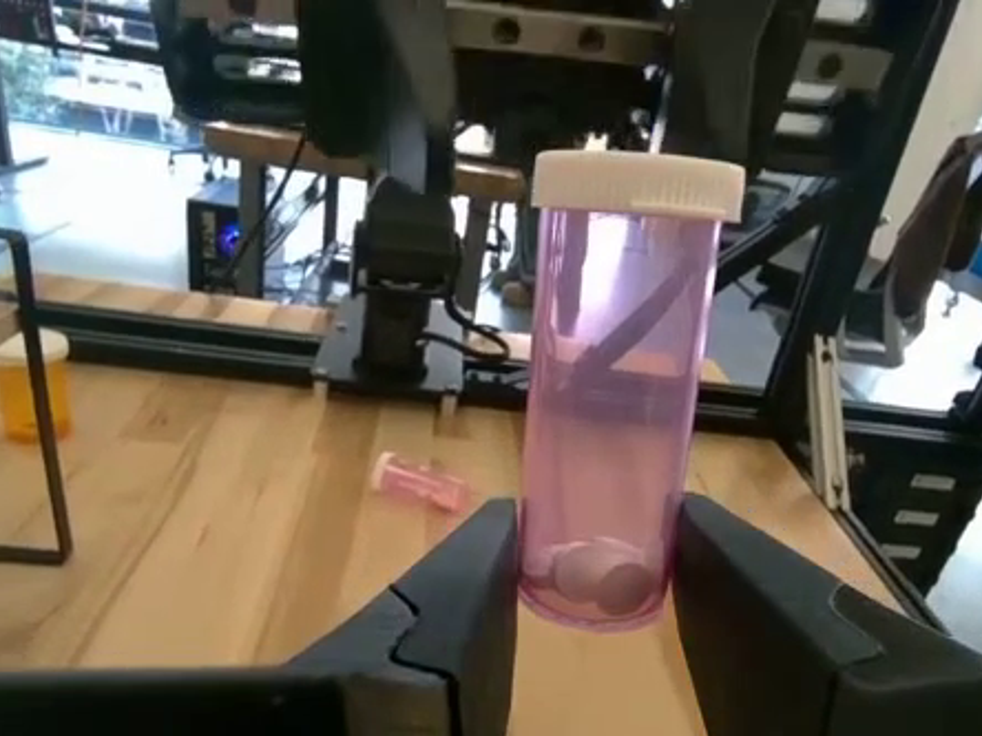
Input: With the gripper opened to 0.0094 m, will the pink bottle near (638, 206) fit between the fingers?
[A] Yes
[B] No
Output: B
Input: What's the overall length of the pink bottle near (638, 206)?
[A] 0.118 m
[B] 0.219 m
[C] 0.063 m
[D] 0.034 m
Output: C
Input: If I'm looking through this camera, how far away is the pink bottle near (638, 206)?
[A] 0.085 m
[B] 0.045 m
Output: A
